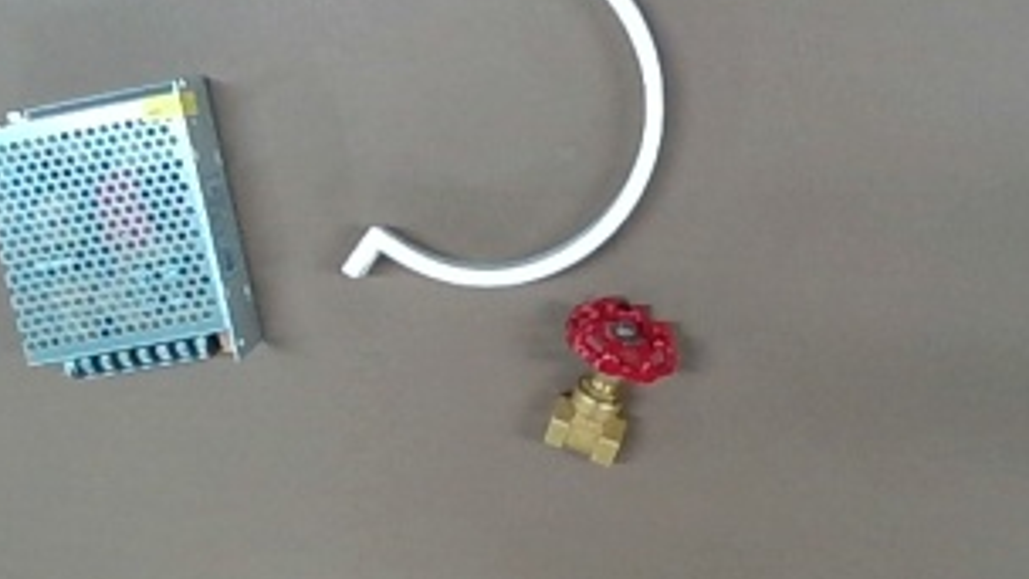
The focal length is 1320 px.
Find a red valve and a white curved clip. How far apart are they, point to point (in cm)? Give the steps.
Red valve: pixel (617, 336), depth: about 58.3 cm
White curved clip: pixel (384, 245), depth: about 59.4 cm
Offset in the image plane: about 11.3 cm
Depth offset = 59.4 - 58.3 = 1.1 cm
Straight-line distance = sqrt(offset in the image plane^2 + depth offset^2) = sqrt(11.3^2 + 1.1^2) = 11.4 cm
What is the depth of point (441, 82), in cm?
60.6
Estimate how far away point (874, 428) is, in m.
0.617
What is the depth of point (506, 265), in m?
0.616
